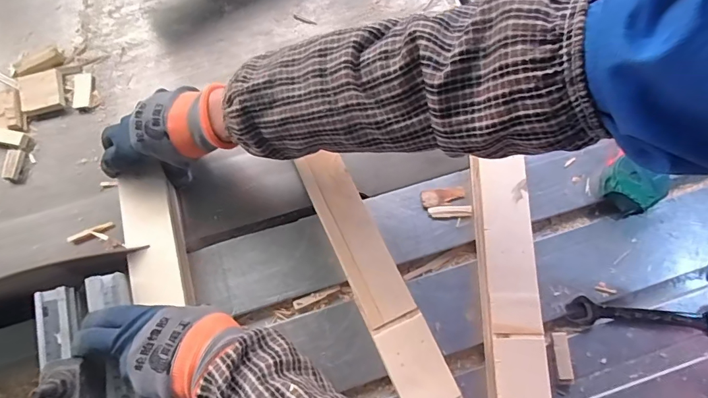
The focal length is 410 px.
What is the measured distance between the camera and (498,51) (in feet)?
0.857

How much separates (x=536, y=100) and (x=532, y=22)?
46 mm

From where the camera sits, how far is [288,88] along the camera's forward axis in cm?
34.3

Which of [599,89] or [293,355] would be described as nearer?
[599,89]

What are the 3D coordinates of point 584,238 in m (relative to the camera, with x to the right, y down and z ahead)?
(0.268, 0.046, 0.483)

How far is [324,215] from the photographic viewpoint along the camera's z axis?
45.1 cm

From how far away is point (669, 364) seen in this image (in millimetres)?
451

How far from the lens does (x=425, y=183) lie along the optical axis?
1.639ft

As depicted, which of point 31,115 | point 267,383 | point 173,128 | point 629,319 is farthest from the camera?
point 31,115

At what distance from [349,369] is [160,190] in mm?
287

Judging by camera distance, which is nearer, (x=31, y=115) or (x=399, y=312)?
(x=399, y=312)

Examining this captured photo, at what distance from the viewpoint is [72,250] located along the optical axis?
1.570ft

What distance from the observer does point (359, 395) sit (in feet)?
1.448

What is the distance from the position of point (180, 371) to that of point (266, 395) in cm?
9.7

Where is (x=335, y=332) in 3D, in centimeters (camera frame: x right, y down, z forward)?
(-2.0, 14.4, 44.9)

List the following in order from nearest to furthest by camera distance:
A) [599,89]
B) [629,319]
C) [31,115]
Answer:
[599,89], [629,319], [31,115]

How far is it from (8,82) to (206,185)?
0.299 m

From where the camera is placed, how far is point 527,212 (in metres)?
0.460

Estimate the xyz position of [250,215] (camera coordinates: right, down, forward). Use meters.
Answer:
(-0.123, 0.020, 0.494)

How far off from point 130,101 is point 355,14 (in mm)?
319

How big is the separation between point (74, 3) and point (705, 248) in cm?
86.3

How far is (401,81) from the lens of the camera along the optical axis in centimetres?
30.7

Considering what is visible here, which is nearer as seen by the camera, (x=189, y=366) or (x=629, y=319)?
(x=189, y=366)
